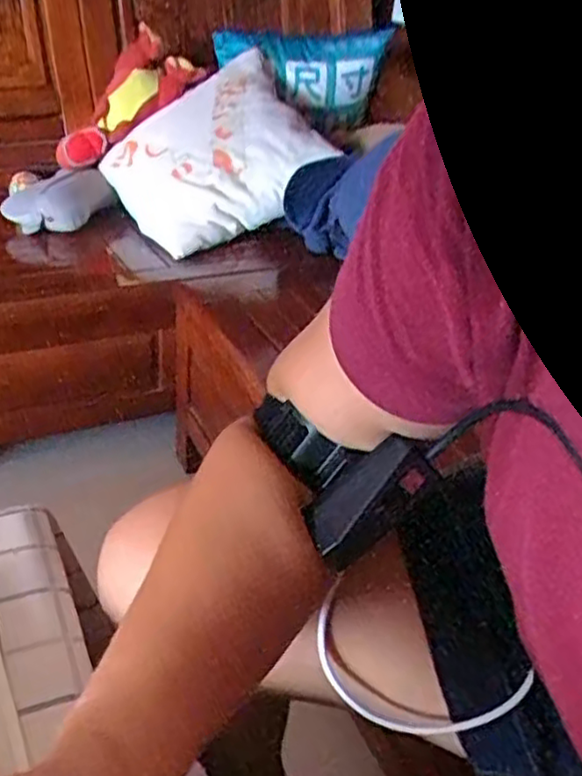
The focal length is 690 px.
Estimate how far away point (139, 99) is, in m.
1.331
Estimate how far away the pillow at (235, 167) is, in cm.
127.0
